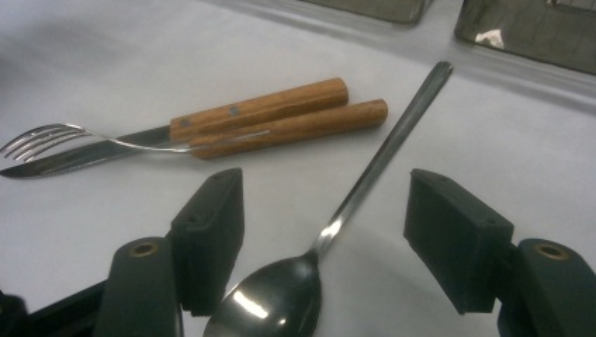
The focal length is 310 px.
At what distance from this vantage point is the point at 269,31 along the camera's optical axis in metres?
0.214

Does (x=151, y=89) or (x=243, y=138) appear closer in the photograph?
(x=243, y=138)

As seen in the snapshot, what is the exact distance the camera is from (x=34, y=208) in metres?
0.160

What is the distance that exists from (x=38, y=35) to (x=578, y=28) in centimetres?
36.5

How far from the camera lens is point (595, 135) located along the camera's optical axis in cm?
14.0

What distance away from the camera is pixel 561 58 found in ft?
0.511

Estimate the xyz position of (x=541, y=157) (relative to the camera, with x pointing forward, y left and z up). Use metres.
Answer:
(0.138, -0.111, 0.005)

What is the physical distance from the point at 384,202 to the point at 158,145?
12.2 cm

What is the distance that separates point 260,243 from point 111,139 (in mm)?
99

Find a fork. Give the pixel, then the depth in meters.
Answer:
[42,132], 0.167 meters

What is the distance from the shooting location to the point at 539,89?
0.517ft

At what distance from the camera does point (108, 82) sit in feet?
0.682

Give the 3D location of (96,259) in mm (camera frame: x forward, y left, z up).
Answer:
(140, 93, -42)

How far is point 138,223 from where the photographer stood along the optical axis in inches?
5.79

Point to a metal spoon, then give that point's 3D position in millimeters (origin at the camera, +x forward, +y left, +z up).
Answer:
(380, 159), at (149, -40, 4)

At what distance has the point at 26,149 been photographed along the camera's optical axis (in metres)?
0.173

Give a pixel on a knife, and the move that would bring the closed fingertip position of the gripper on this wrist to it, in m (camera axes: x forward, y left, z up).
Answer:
(260, 108), offset (0.050, 0.028, 0.038)

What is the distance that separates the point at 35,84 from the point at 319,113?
0.211m

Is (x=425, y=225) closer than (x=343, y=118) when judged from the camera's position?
Yes

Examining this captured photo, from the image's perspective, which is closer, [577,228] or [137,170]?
[577,228]
